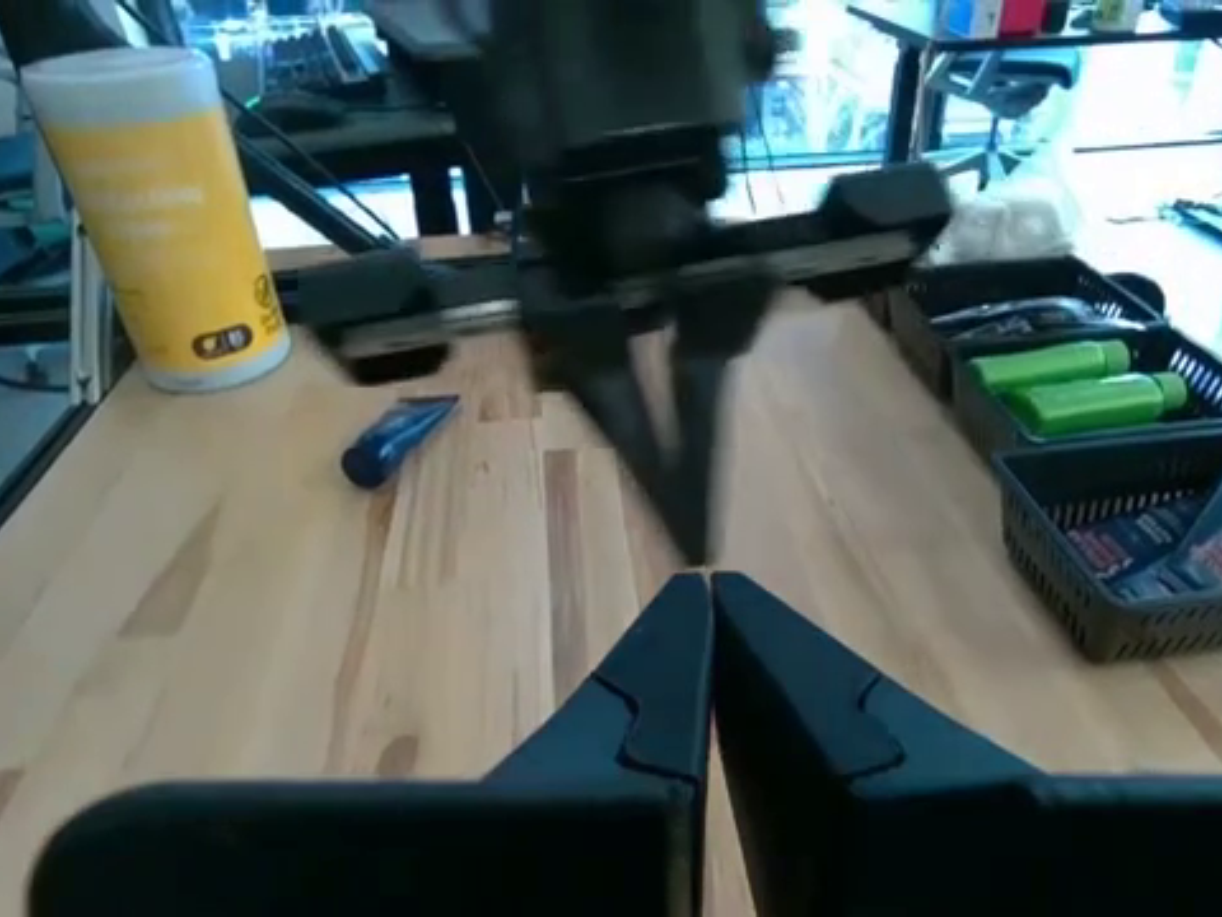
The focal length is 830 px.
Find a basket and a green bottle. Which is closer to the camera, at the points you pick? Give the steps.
Basket: pixel (1113, 485), depth: about 43.3 cm
Green bottle: pixel (1090, 357), depth: about 49.2 cm
Depths: 43.3 < 49.2
Answer: basket
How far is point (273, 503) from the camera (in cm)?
48.7
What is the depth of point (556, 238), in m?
0.23
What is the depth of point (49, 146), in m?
0.51
